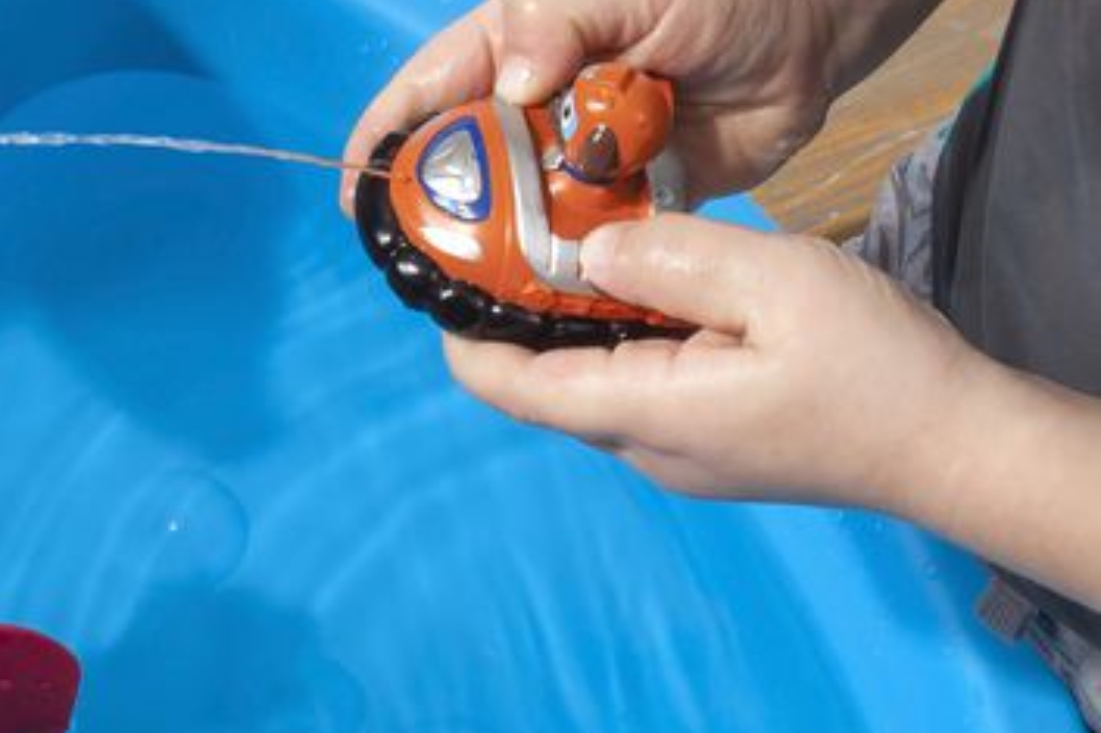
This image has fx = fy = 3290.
the red plastic toy at <522, 207> width across (cm) ... 5.7
depth of the red plastic toy at <522, 207> (cm) ... 70.4
